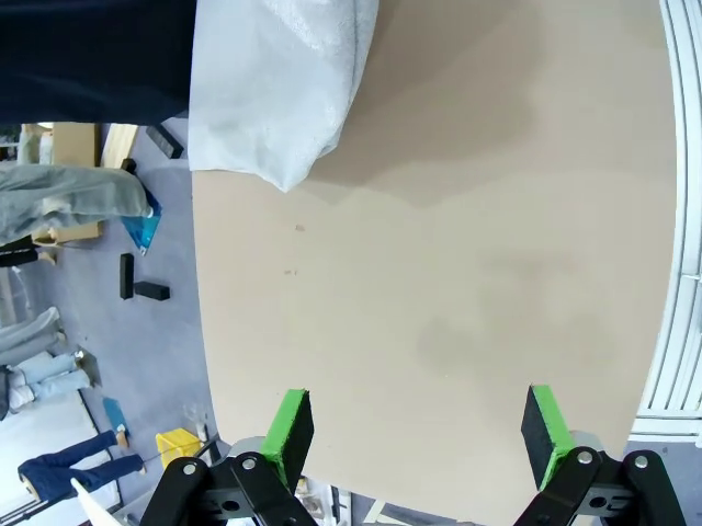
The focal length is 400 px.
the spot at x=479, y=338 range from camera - 38.8 centimeters.
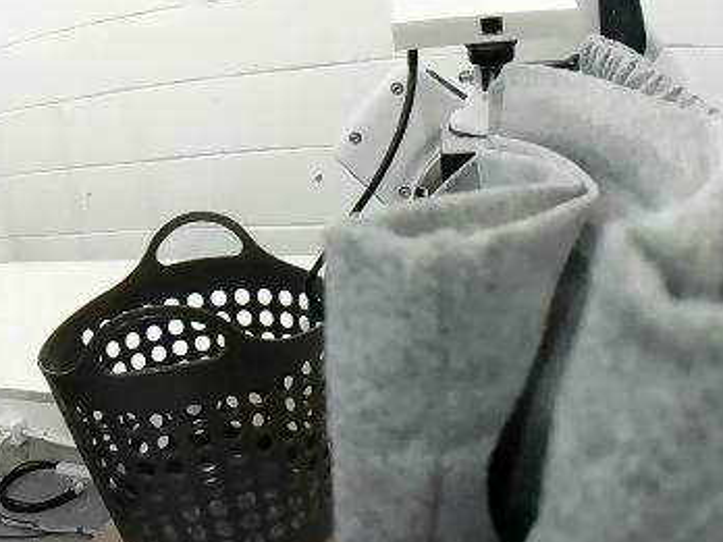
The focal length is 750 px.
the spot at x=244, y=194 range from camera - 184.3 centimeters.
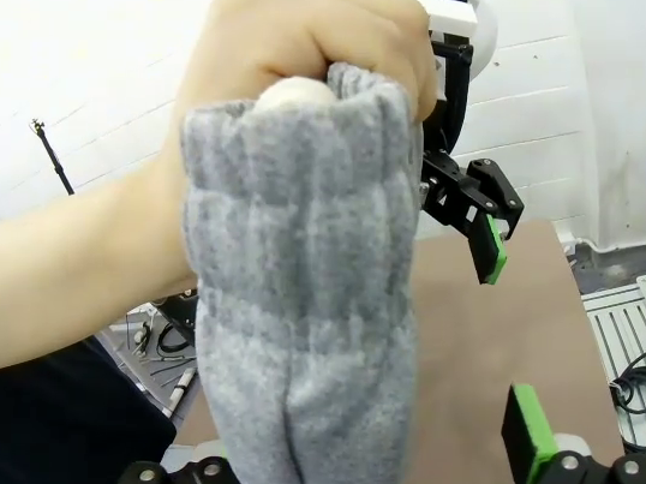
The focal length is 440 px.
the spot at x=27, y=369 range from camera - 44.4 centimeters.
